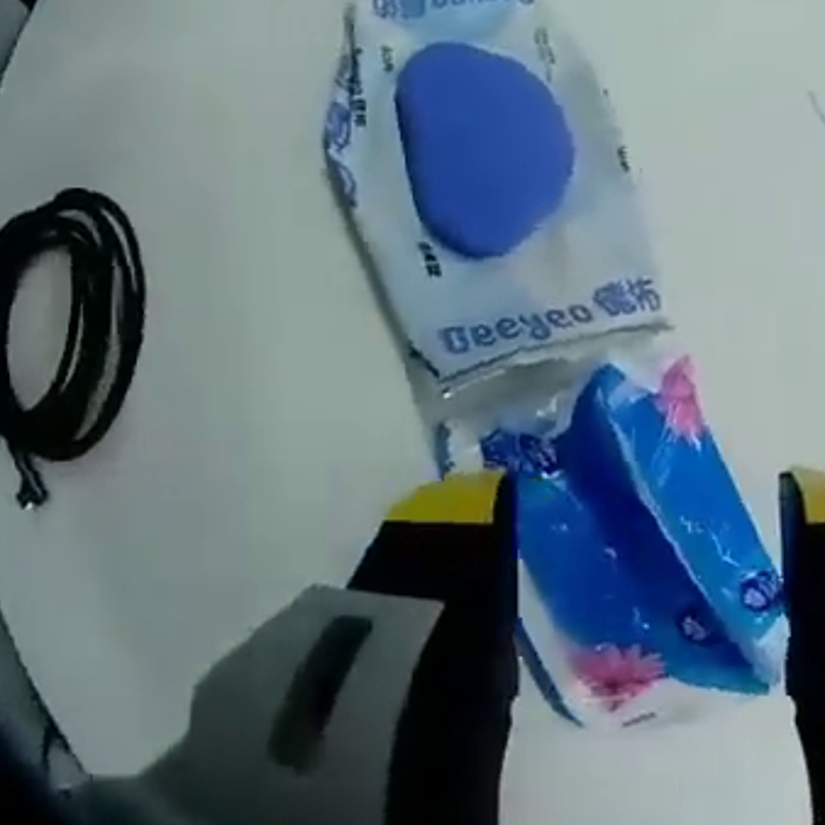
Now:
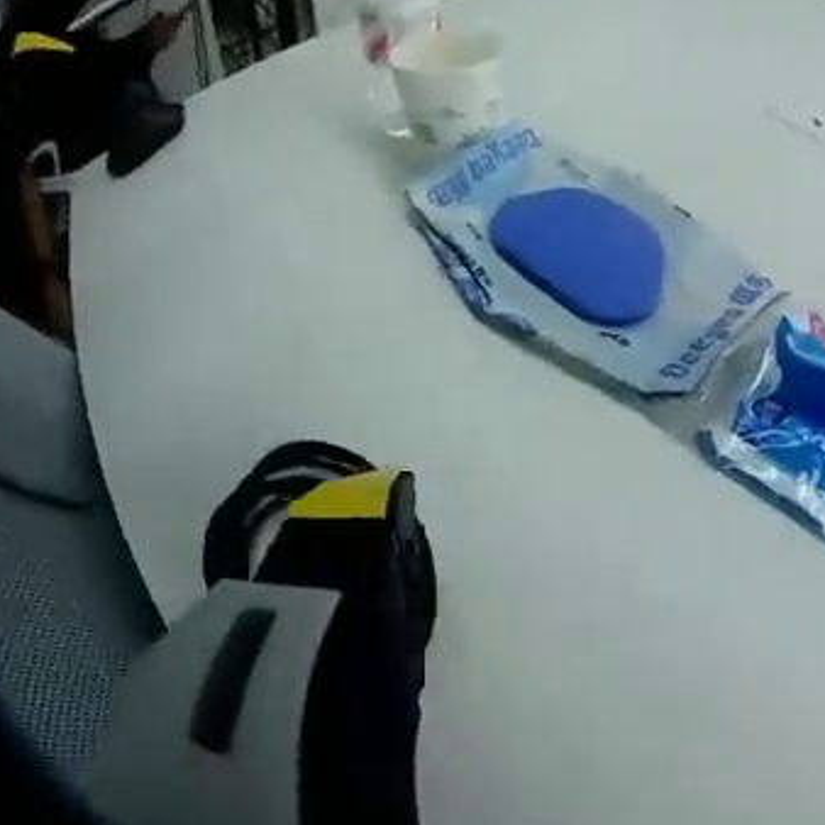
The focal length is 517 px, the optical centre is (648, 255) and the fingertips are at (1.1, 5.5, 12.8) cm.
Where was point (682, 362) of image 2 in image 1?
[470, 335]
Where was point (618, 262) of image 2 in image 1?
[504, 174]
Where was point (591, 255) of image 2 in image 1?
[483, 149]
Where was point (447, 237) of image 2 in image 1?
[357, 52]
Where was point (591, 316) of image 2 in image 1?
[428, 216]
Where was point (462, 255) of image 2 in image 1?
[355, 78]
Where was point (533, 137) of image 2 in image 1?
out of view
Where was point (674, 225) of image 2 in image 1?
[601, 170]
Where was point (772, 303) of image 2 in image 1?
[638, 330]
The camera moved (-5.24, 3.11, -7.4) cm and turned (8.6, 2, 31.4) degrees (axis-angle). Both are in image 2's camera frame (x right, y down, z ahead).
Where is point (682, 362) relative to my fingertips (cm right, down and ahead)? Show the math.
Same point in image 1: (470, 335)
Lens distortion: small
Without the rotation = (470, 335) rotated by (-8.6, -2, -31.4) degrees = (535, 507)
Shift in x = 535 − 682 = -147 px
Pixels from centre = 535 − 648 = -113 px
Depth = (focal length × move right − pixels from centre × move ahead) / shift = (517 × (-5.24) − (-113) × (-7.4)) / (-147) = (-2709.08 − 836.2) / (-147) = -3545.28 / (-147) = 24.1 cm
Right of the camera = (x − centre x) × depth / focal length = (682 − 648) × 24.1 / 517 = 1.6 cm
Down from the camera = (y − centre y) × depth / focal length = (362 − 255) × 24.1 / 517 = 5.0 cm
From the fingertips = (right, down, depth) − fingertips = (1.6, 5.0, 24.1) − (1.1, 5.5, 12.8) = (0.5, -0.5, 11.3) cm
Between the fingers? no
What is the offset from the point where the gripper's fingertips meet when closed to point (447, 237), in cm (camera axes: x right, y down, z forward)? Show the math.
Same point in image 1: (357, 52)
Lens distortion: too large to triangulate
Estimated depth ≈ 28.0 cm
Right of the camera ≈ -11.5 cm
Down from the camera ≈ -1.0 cm
From the fingertips = (right, down, depth) − fingertips = (-11.5, -1.0, 28.0) − (1.1, 5.5, 12.8) = (-12.6, -6.5, 15.2) cm
Between the fingers? no
